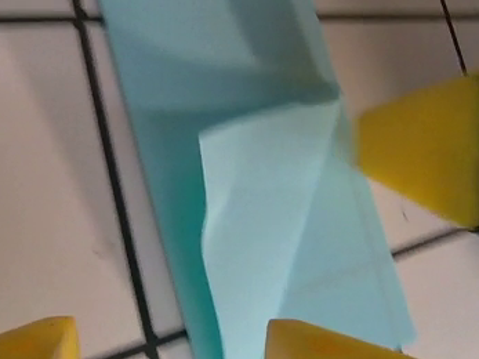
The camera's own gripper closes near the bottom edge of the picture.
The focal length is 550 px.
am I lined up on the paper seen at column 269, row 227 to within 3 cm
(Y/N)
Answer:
N
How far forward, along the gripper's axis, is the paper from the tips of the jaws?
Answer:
8.7 cm
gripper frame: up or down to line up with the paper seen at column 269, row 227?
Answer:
down
